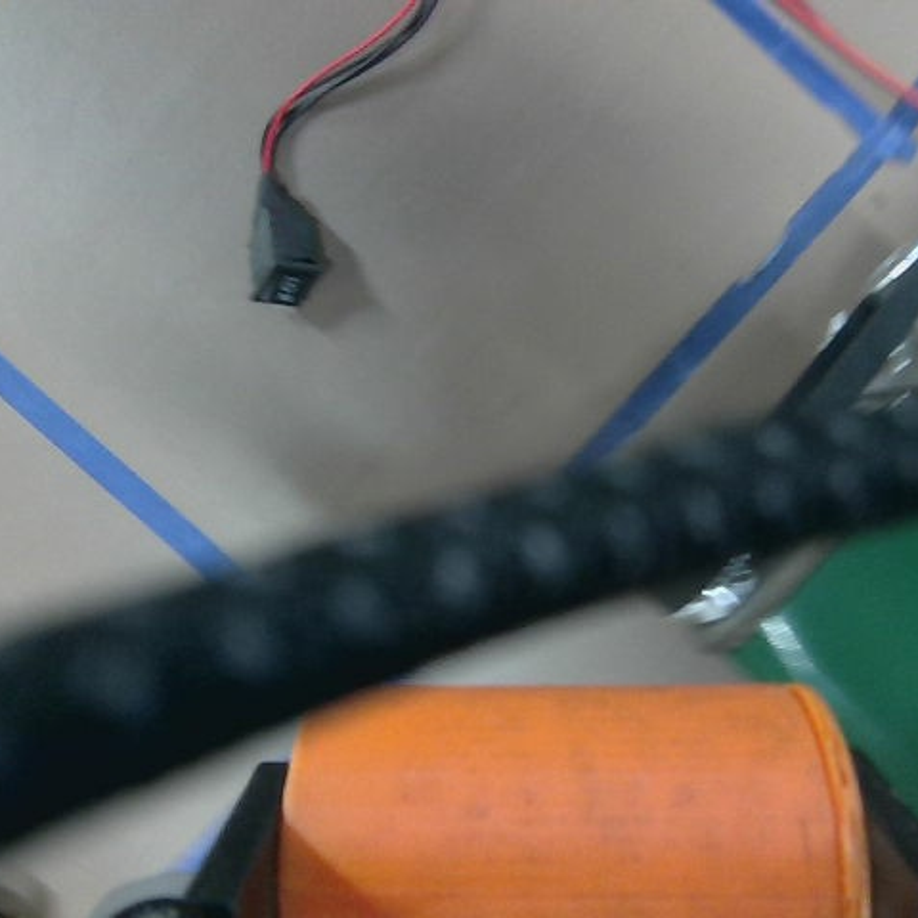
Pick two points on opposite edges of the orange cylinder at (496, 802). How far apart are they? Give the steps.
Real size ≈ 8.4 cm
Edges: (285, 802), (859, 802)
Apparent size = 859 - 285 = 574 px
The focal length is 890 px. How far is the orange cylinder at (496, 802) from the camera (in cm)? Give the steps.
Depth = focal length × real size / apparent size = 890 × 8.4 / 574 = 13.0 cm
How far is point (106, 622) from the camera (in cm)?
17.1
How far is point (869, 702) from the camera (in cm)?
21.5
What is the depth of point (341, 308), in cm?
27.9
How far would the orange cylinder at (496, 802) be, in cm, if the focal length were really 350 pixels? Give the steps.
Depth = focal length × real size / apparent size = 350 × 8.4 / 574 = 5.1 cm
